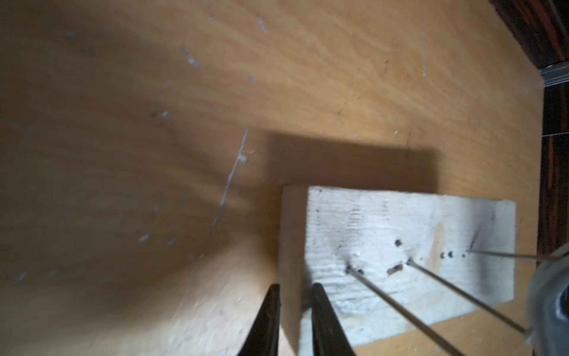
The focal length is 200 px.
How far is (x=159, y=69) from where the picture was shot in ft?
0.319

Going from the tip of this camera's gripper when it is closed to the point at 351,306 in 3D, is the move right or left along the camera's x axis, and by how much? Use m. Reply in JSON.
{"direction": "right", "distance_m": 0.031}

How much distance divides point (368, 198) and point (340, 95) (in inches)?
3.22

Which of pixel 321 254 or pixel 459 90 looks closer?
pixel 321 254

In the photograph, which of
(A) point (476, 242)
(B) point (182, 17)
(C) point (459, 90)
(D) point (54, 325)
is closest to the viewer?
(D) point (54, 325)

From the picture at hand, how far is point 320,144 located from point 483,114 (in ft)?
0.953

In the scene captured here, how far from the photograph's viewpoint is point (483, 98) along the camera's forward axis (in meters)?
0.279

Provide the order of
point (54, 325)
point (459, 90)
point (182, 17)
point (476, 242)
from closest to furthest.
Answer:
1. point (54, 325)
2. point (182, 17)
3. point (476, 242)
4. point (459, 90)

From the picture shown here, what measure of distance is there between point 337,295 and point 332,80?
133mm

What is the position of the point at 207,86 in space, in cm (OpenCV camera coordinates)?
(-4.5, -4.7, 10.7)

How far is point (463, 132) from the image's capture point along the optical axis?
0.252 metres

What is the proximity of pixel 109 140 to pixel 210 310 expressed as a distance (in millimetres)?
94

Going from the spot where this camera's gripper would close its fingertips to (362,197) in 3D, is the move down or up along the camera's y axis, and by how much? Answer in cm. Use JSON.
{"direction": "up", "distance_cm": 4.1}

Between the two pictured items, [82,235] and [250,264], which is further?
[250,264]

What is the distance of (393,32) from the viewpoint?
18.2cm

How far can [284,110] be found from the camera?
130 millimetres

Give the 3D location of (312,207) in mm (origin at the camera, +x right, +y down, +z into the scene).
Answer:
(10, 13, 95)

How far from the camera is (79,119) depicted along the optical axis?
84 millimetres

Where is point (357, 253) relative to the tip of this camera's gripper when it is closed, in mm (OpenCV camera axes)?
(35, -14, 10)

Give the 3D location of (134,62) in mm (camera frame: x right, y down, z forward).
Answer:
(-73, -51, 92)

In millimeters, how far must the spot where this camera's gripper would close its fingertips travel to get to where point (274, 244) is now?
36

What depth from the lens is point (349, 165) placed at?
0.158 metres

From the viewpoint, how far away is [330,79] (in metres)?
0.148

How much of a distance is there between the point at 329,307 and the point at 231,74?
0.388ft

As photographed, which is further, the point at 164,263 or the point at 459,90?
the point at 459,90

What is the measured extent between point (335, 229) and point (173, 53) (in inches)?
4.56

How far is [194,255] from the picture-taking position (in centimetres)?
10.5
